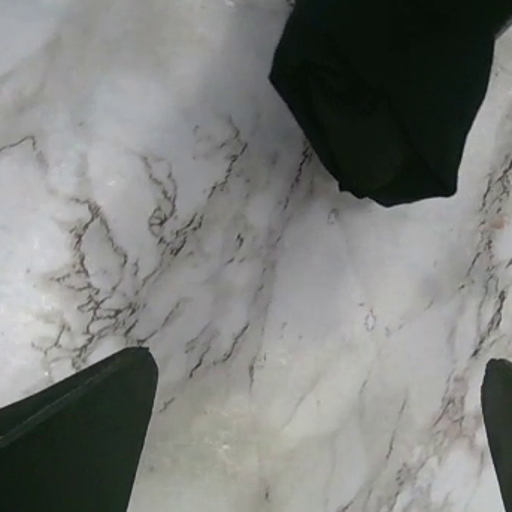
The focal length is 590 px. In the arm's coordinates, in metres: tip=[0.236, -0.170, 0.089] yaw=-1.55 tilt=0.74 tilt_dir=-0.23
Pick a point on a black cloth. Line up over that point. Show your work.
Black cloth: at (384, 48)
Where the gripper would land: (271, 319)
Error right in the image: about 0.024 m
Error up in the image: about 0.084 m
Image right, in the arm's axes = (cos(yaw), sin(yaw)) = (cos(-1.55), sin(-1.55)) = (0.021, -1.000)
Image up, in the arm's axes = (-sin(yaw), cos(yaw)) = (1.000, 0.021)
Move = error right * image right + error up * image up = 0.024 * (0.021, -1.000) + 0.084 * (1.000, 0.021) = (0.085, -0.022) m
New position = tip + move = (0.236, -0.170) + (0.085, -0.022) = (0.321, -0.192) m
Distance to move = sqrt(0.085^2 + (-0.022)^2) = 0.088 m
Lined up to begin with (within 0.02 m)? 0.088 >= 0.02, so no
